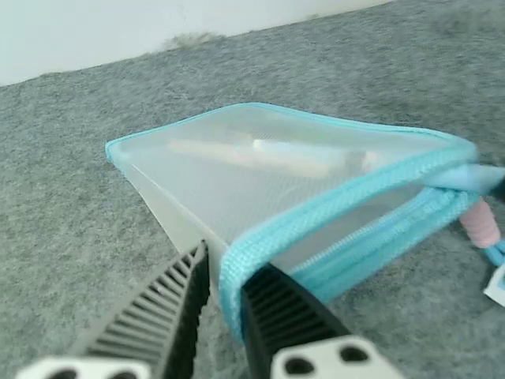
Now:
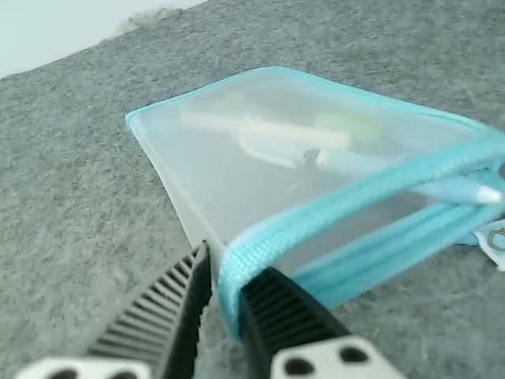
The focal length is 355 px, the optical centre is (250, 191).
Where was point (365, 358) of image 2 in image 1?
on the gripper
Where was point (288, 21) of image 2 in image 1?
[325, 64]
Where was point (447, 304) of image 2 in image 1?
[459, 360]
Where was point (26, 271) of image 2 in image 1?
[43, 265]
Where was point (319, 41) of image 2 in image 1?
[354, 87]
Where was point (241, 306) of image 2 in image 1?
on the gripper
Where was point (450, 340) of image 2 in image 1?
out of view
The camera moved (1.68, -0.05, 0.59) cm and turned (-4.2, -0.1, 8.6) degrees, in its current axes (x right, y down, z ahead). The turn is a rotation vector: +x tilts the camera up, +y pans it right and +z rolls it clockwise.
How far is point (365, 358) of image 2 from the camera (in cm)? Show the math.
In image 1: it moves with the camera, so can't triangulate
Estimated depth ≈ 7.3 cm
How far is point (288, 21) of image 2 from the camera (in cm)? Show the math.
In image 1: (325, 64)
Lens distortion: small
Corrected for the turn = (325, 64) rotated by (4.2, 0.1, -8.6) degrees = (306, 24)
Shift in x = 306 - 288 = 18 px
Pixels from centre = 306 - 250 = 56 px
Depth = (focal length * move right - pixels from centre * move ahead) / shift = (355 * 1.68 - 56 * 0.59) / 18 = (596.4 - 33.04) / 18 = 563.36 / 18 = 31.3 cm
